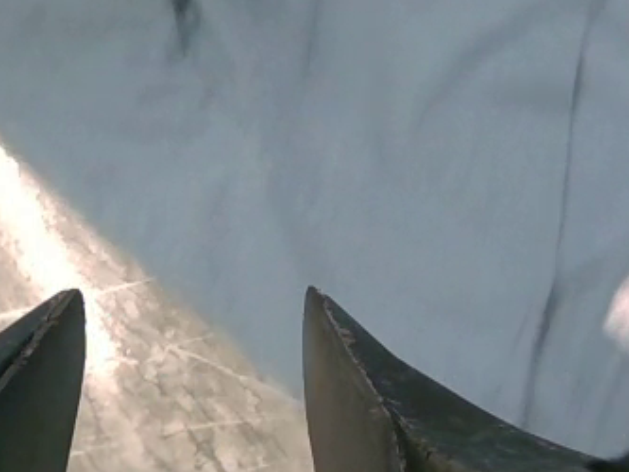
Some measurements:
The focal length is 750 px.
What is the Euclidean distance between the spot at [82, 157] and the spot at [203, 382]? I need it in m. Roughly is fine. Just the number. 0.13
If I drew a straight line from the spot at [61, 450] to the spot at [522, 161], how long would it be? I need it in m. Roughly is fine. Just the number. 0.29
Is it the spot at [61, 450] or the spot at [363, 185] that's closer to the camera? spot at [61, 450]
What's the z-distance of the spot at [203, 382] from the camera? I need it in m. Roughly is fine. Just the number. 0.35
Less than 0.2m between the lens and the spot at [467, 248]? nope
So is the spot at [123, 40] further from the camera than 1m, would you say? nope
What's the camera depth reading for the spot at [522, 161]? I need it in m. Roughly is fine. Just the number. 0.36
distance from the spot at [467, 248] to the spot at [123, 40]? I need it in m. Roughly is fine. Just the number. 0.21
